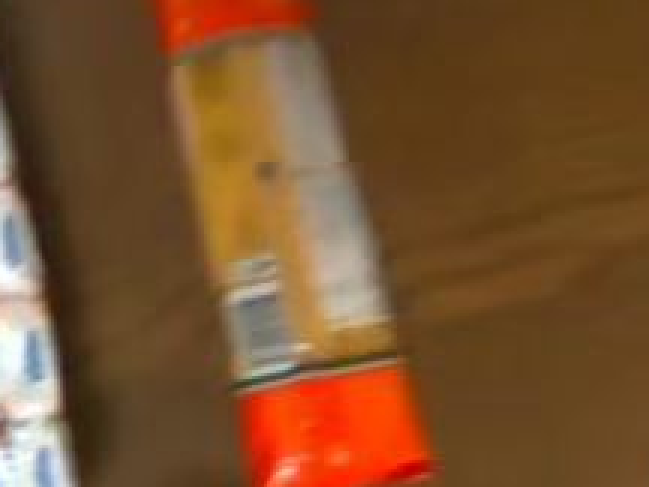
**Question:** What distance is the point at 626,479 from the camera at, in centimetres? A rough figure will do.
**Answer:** 56 centimetres

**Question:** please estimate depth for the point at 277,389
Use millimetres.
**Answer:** 493 millimetres

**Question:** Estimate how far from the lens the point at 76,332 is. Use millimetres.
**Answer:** 505 millimetres

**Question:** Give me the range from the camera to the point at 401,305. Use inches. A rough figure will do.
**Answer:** 22 inches

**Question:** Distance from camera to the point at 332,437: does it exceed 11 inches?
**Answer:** Yep

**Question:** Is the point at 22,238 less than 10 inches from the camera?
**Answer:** Nope

